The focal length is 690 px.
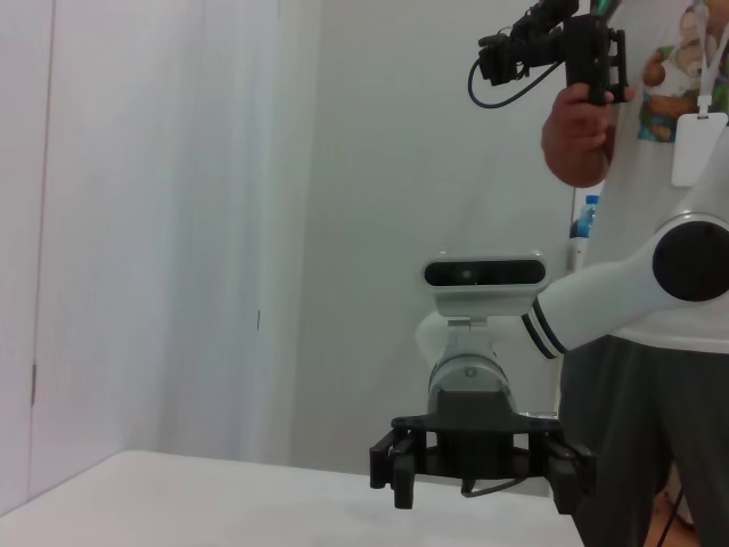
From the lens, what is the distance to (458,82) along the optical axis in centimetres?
186.3

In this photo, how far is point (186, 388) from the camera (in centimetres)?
113.1

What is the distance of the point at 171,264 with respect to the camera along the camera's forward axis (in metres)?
1.033

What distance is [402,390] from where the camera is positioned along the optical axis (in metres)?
1.872

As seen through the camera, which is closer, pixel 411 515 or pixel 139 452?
pixel 411 515

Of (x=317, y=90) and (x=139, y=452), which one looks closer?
(x=139, y=452)

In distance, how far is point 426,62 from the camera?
1854 mm

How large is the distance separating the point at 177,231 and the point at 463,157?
1.036 metres

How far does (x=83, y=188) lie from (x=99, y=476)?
34.2 centimetres

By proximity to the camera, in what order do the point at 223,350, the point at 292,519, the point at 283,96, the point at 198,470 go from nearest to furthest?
the point at 292,519 → the point at 198,470 → the point at 223,350 → the point at 283,96

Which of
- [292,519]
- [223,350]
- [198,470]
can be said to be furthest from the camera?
[223,350]

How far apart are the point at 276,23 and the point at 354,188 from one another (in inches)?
21.32

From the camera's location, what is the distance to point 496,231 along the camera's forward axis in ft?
6.220

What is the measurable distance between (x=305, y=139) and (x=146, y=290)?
2.912ft

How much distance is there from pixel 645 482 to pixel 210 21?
972mm

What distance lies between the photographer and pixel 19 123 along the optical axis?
0.666 meters

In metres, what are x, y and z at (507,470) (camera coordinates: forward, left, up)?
(0.500, -0.107, -0.138)

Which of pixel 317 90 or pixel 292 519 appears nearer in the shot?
pixel 292 519

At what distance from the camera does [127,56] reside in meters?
0.851

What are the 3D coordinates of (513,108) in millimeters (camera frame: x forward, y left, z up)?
(1878, -419, 453)

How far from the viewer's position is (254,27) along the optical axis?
4.258 feet

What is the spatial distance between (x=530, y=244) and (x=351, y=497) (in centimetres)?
122.8

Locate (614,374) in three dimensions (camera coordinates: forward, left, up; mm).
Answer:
(1069, -393, -149)
